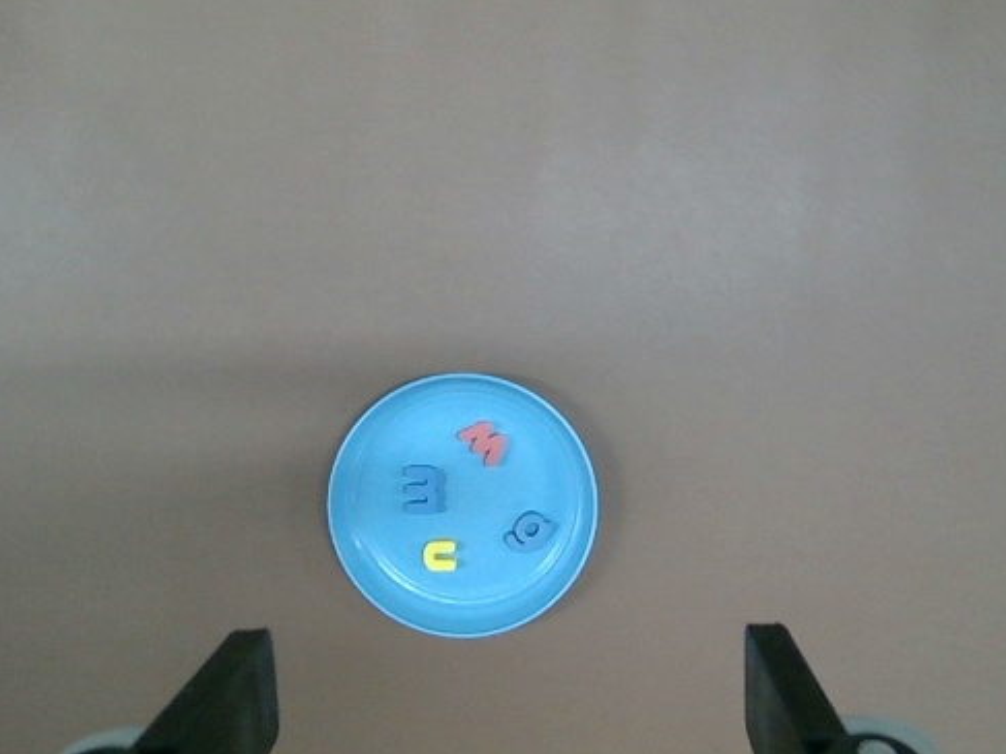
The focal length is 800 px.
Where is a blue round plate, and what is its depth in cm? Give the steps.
Position in the image: (461, 478)
Edge pixels: (329, 506), (598, 506)
Size in pixels = 598 - 329 = 269 px
True size: about 19.7 cm
Depth = focal length * true size / size in pixels = 800 * 19.7 / 269 = 58.6 cm
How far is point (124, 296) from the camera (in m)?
0.589
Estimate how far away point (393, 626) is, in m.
0.614
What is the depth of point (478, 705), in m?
0.620
